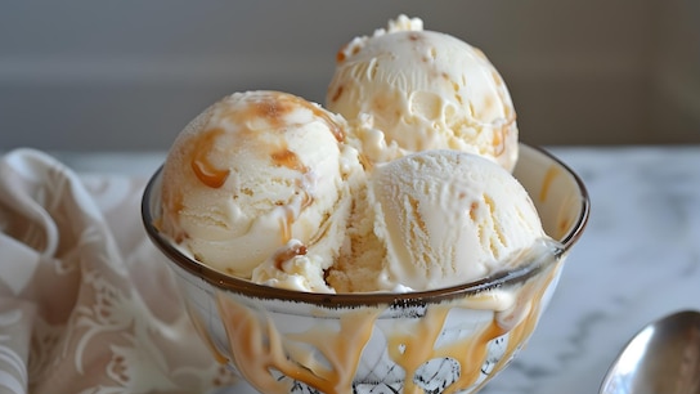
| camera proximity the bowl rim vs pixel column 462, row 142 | the bowl rim |
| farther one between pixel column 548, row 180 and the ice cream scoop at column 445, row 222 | pixel column 548, row 180 |
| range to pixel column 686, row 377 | 49cm |
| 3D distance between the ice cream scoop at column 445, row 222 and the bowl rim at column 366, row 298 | 4cm |
